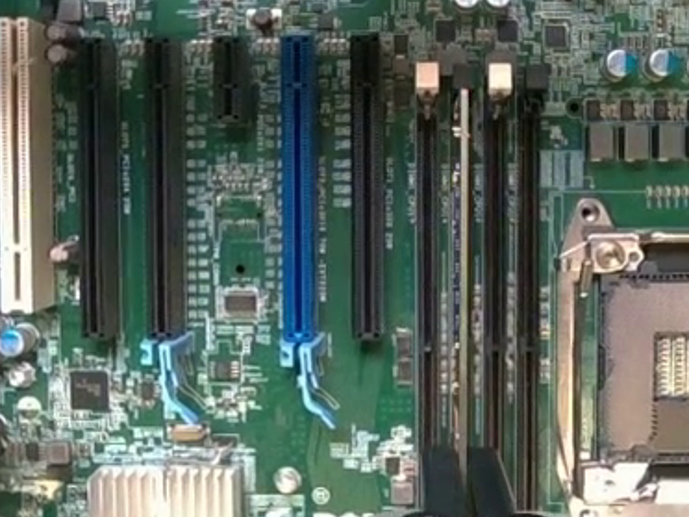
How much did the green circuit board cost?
Can't tell from the photo.

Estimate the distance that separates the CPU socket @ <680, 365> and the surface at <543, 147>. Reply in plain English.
The CPU socket @ <680, 365> and the surface at <543, 147> are 0.079 metres apart.

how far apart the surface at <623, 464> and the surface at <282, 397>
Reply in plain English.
The distance from the surface at <623, 464> to the surface at <282, 397> is 0.107 metres.

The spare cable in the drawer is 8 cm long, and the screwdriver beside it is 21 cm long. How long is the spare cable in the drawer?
The spare cable is 8 cm long.

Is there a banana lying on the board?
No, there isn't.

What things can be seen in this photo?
A green circuit board with black, blue and cream slots, a metal-framed socket, a silver heatsink, small electronic parts and dark gripper tips.

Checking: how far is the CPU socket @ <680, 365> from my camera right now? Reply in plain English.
Along the camera's viewing axis, the CPU socket @ <680, 365> is 0.219 metres out.

